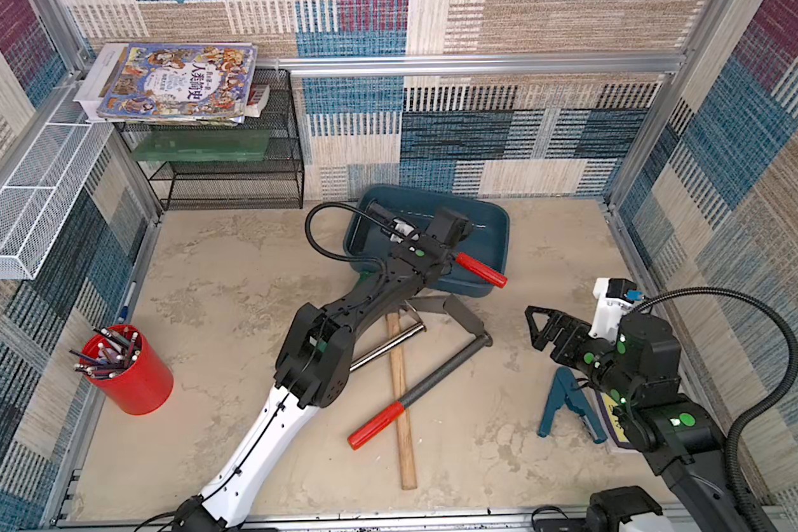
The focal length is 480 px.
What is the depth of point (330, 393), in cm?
67.1
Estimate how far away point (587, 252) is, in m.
1.141
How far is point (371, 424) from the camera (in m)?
0.837
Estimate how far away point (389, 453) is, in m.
0.847
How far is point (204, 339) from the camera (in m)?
1.025
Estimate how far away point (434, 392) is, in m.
0.910
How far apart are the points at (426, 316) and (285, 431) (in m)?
0.447
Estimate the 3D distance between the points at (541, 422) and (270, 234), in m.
0.720
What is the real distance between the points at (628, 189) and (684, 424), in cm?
82.3
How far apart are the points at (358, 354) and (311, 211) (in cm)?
29.6
